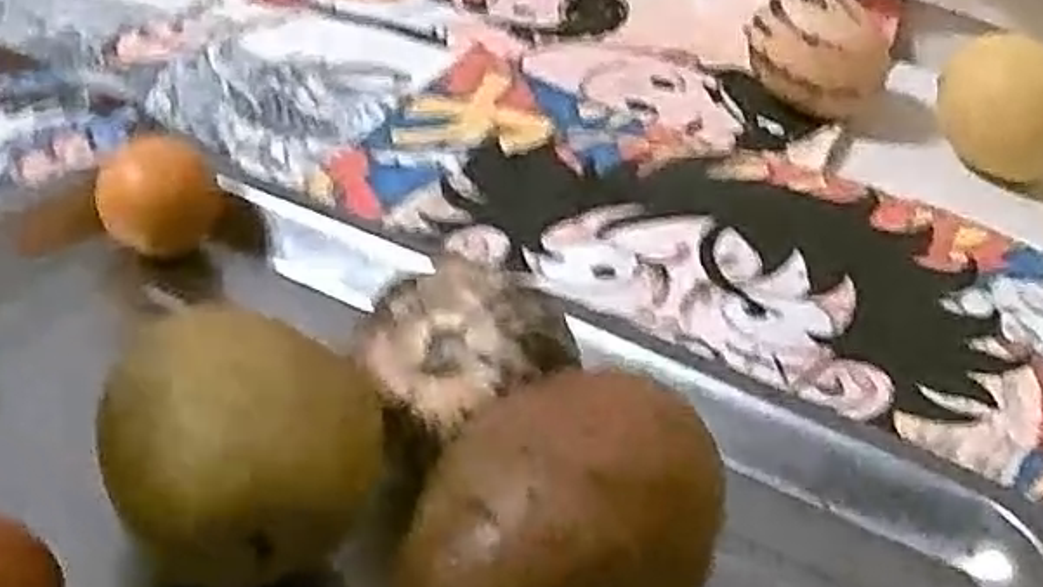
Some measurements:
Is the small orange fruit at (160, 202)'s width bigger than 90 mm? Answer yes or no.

no

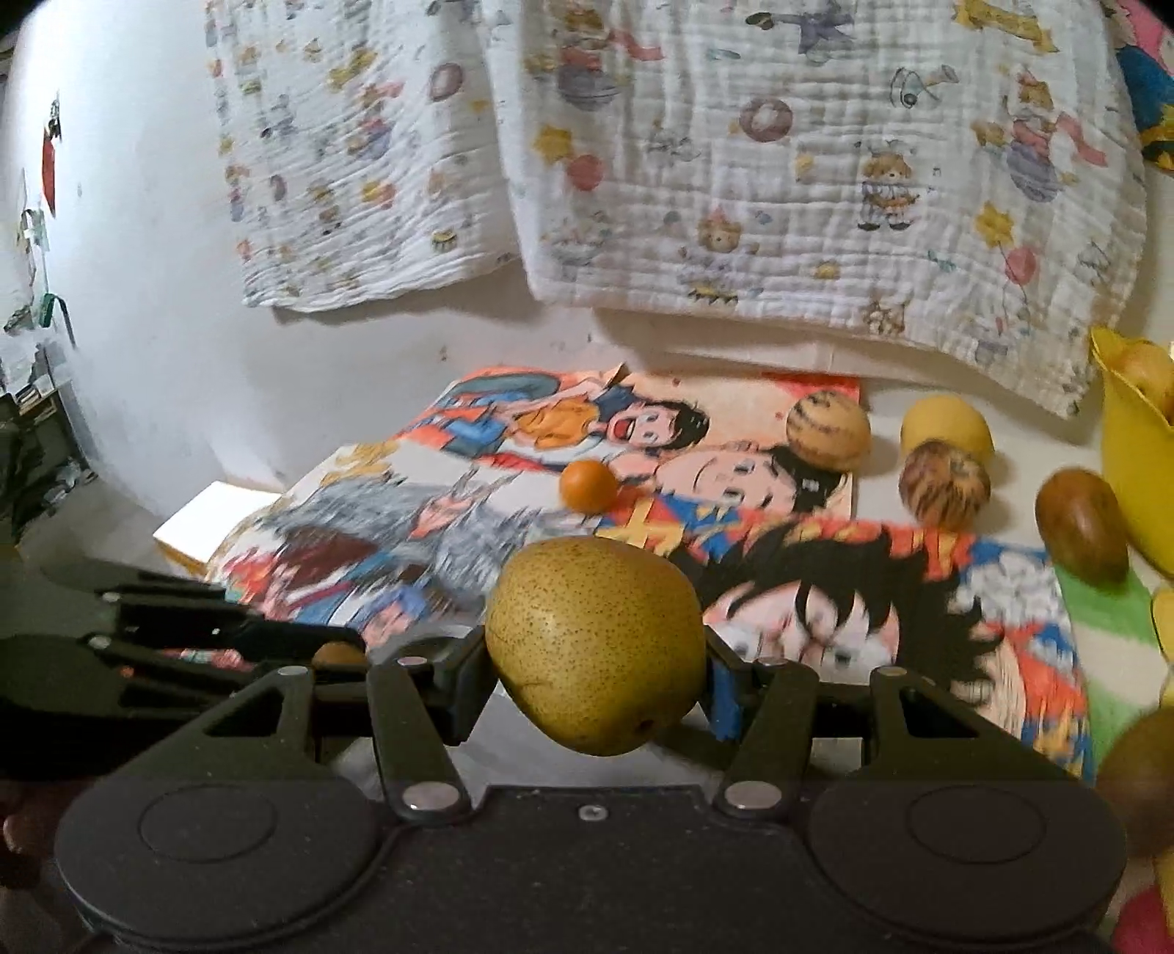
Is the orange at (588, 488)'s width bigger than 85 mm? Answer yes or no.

no

